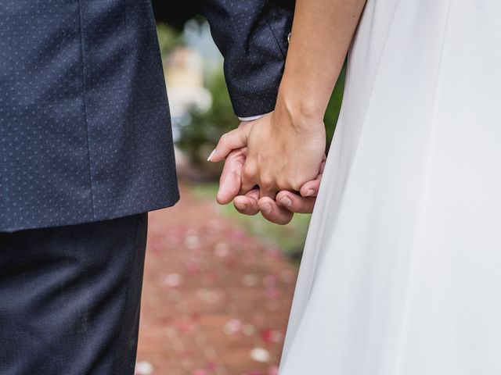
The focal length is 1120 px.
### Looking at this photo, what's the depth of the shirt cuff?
117.7 cm

